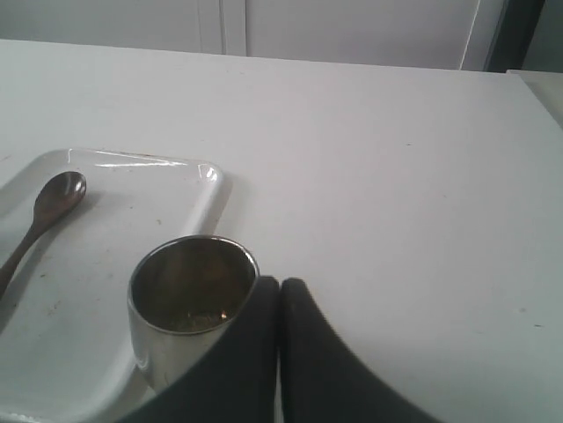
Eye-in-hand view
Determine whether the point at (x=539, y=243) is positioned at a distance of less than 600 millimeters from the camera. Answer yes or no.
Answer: Yes.
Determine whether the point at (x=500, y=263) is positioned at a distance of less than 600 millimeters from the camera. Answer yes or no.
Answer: Yes.
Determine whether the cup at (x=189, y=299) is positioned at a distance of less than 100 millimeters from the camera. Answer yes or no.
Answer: No.
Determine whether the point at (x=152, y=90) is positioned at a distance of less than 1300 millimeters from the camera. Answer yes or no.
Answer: Yes.
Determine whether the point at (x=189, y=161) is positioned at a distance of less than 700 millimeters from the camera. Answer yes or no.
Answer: Yes.
